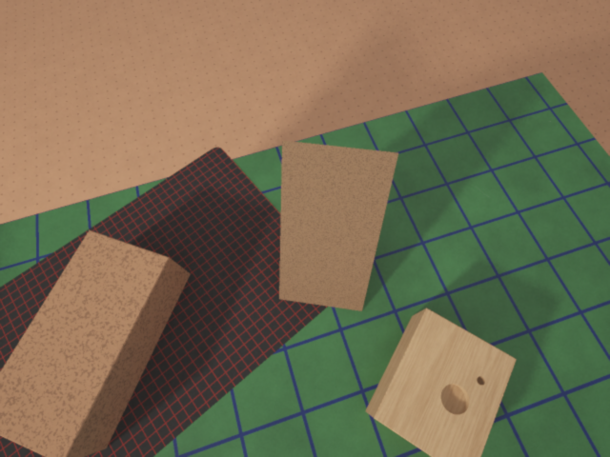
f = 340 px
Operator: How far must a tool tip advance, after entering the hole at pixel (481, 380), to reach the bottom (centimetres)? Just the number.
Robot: 0.7
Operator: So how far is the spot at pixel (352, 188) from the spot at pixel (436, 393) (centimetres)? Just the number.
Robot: 17.4
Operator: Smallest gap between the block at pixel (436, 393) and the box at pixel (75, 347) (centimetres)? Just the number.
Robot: 20.7
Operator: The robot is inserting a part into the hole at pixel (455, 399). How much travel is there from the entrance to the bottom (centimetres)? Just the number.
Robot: 0.7
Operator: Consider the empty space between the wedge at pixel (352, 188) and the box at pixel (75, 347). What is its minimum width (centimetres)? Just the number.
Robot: 9.7
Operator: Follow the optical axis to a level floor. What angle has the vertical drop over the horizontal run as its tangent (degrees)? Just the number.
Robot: 67
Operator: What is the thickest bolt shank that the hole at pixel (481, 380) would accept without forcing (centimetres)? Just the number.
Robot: 0.7
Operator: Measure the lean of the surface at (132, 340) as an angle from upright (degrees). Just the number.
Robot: 1
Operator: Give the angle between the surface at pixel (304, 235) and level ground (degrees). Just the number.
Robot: 58
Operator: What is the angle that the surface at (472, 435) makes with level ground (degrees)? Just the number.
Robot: 0
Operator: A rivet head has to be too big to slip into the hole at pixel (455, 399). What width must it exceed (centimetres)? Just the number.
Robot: 2.2
